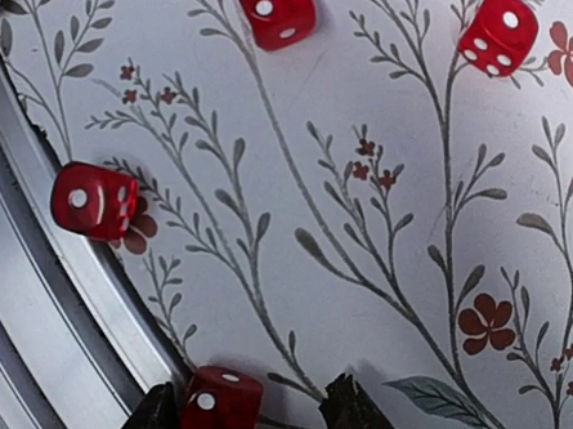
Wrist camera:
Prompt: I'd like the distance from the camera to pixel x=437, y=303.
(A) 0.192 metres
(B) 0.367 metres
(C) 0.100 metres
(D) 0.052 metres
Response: (C)

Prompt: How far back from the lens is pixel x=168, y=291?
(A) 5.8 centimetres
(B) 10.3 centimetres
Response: (B)

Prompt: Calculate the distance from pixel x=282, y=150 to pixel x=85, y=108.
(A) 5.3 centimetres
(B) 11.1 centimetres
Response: (A)

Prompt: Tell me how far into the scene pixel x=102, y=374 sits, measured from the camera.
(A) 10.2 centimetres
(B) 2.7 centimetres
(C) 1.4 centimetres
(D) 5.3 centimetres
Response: (A)

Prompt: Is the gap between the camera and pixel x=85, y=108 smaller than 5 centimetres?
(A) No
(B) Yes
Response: (A)

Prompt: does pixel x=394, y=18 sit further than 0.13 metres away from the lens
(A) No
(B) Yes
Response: (A)

